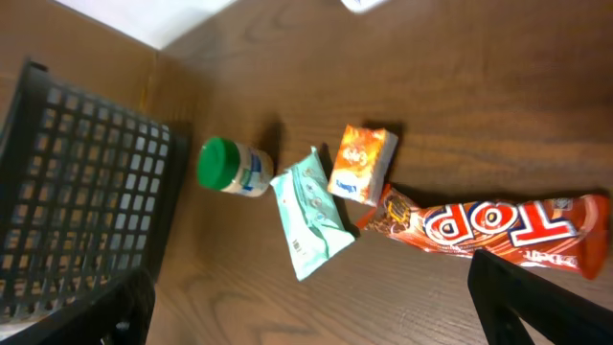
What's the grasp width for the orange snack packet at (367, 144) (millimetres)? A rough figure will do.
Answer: Approximately 50 millimetres.
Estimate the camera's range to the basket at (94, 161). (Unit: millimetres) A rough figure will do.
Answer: Approximately 496 millimetres.
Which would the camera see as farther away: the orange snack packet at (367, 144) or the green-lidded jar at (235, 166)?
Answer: The green-lidded jar.
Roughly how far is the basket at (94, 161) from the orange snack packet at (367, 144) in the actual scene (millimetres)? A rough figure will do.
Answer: Approximately 446 millimetres.
